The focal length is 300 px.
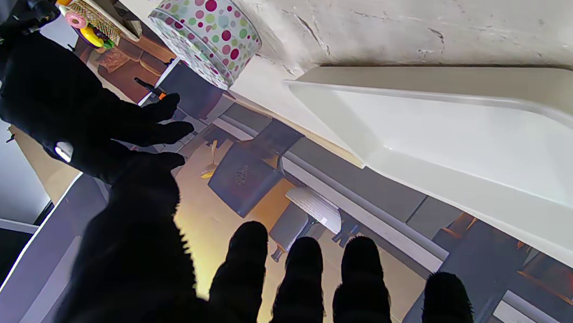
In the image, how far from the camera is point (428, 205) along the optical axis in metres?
0.541

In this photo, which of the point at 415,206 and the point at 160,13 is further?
the point at 415,206

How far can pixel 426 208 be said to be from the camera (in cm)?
53.9

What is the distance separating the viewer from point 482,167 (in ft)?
1.040

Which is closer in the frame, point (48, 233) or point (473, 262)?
point (473, 262)

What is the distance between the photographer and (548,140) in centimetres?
21.7

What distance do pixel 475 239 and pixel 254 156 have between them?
1.636 ft

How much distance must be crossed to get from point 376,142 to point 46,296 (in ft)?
3.534

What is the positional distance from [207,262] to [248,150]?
0.949ft

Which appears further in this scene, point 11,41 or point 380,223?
point 380,223

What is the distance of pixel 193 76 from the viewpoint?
107.8 centimetres

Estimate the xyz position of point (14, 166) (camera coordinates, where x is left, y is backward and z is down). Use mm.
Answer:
(2601, -2853, 45)

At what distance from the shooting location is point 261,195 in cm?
70.7

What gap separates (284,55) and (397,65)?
193 millimetres

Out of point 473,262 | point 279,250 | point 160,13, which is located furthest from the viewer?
point 279,250

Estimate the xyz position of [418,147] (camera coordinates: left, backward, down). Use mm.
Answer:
(-167, -382, -17)

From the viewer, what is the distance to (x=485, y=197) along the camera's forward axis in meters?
0.331

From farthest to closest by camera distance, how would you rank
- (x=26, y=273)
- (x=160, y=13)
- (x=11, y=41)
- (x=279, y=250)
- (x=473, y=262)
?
(x=26, y=273) → (x=279, y=250) → (x=473, y=262) → (x=160, y=13) → (x=11, y=41)

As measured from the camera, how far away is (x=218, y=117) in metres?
0.904

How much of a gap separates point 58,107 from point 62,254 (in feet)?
3.060

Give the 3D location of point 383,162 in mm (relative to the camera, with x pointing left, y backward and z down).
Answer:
(-147, -457, 2)

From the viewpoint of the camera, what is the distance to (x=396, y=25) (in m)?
0.220

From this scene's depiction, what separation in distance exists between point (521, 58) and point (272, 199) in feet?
1.841
